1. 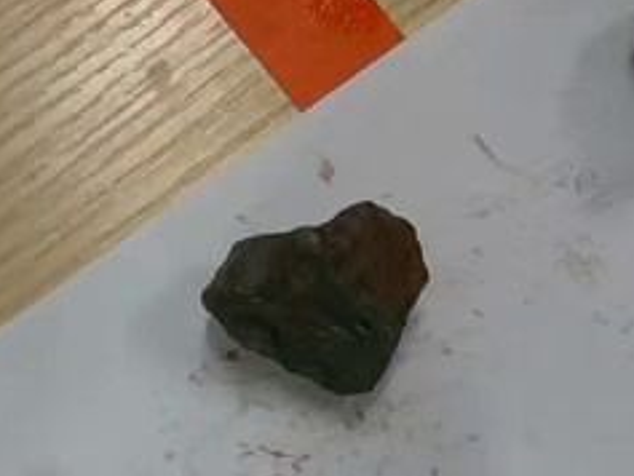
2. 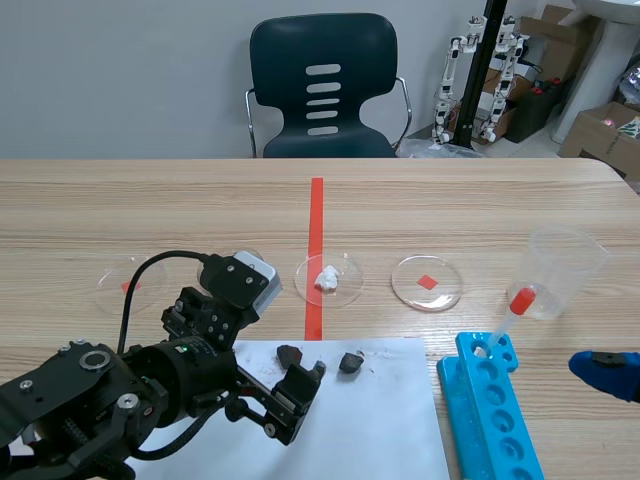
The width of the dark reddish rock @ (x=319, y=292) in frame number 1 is 0.9 inches.
